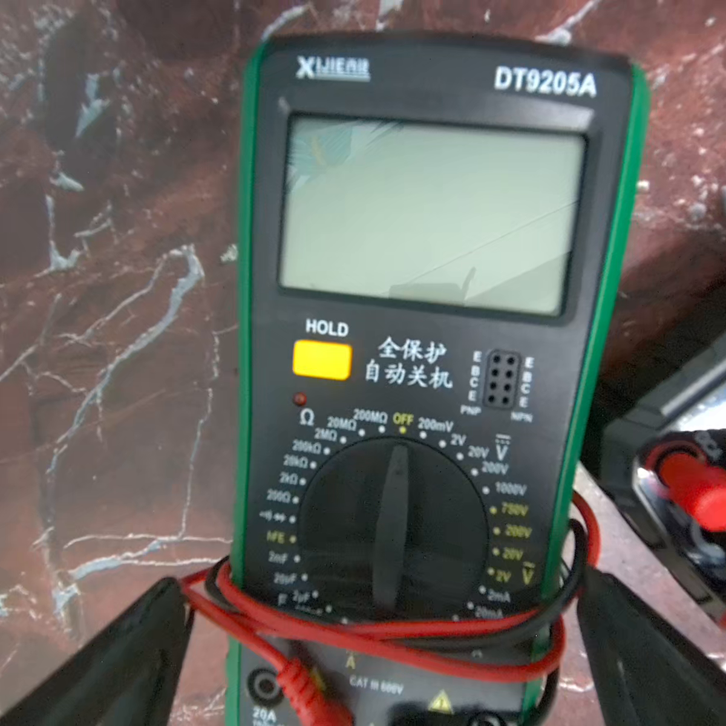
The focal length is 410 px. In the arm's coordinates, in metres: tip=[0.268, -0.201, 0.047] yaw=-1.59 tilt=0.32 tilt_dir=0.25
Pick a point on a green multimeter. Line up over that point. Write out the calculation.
Green multimeter: at (439, 162)
Going straight down, the gripper lands at: (383, 590)
Error right in the image ≈ 0.012 m
Error up in the image ≈ 0.090 m
Image right, in the arm's axes = (cos(yaw), sin(yaw)) = (cos(-1.59), sin(-1.59)) = (-0.019, -1.000)
Image up, in the arm's axes = (-sin(yaw), cos(yaw)) = (1.000, -0.019)
Move = error right · image right + error up · image up = 0.012 · (-0.019, -1.000) + 0.090 · (1.000, -0.019) = (0.090, -0.014) m
New position = tip + move = (0.268, -0.201) + (0.090, -0.014) = (0.358, -0.215) m
Length of the move = √(0.090² + (-0.014)²) = 0.091 m
Lined up before the move (within 0.02 m)? 0.091 ≥ 0.02, so no
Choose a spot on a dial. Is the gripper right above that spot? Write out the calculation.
Dial: at (394, 530)
Going straight down, the gripper lands at: (383, 590)
Error right in the image ≈ 0.003 m
Error up in the image ≈ 0.016 m
Image right, in the arm's axes = (cos(yaw), sin(yaw)) = (cos(-1.59), sin(-1.59)) = (-0.019, -1.000)
Image up, in the arm's axes = (-sin(yaw), cos(yaw)) = (1.000, -0.019)
Move = error right · image right + error up · image up = 0.003 · (-0.019, -1.000) + 0.016 · (1.000, -0.019) = (0.016, -0.003) m
New position = tip + move = (0.268, -0.201) + (0.016, -0.003) = (0.284, -0.204) m
Length of the move = √(0.016² + (-0.003)²) = 0.016 m
Lined up (within 0.02 m)? 0.016 < 0.02, so yes
